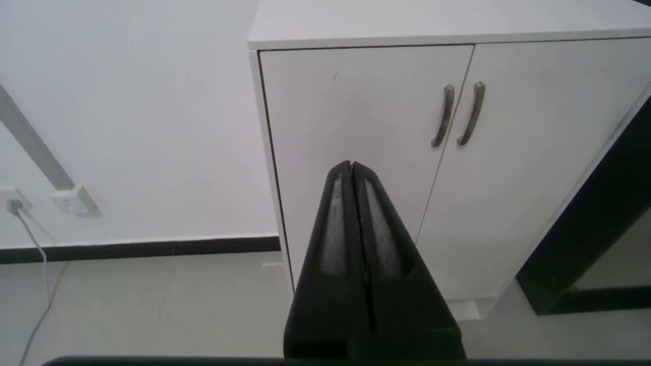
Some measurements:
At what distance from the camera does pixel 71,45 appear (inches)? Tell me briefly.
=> The distance between the lens and pixel 71,45 is 22.9 in.
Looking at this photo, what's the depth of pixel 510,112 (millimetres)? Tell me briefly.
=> Pixel 510,112 sits 420 mm from the camera.
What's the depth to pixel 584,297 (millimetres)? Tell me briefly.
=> The camera sees pixel 584,297 at a depth of 869 mm.
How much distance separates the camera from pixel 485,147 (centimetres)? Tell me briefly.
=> Looking through the camera, pixel 485,147 is about 46.0 cm away.
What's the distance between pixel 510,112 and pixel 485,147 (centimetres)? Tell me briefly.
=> The vector from pixel 510,112 to pixel 485,147 has a length of 5.8 cm.
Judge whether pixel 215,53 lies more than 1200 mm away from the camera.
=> No.
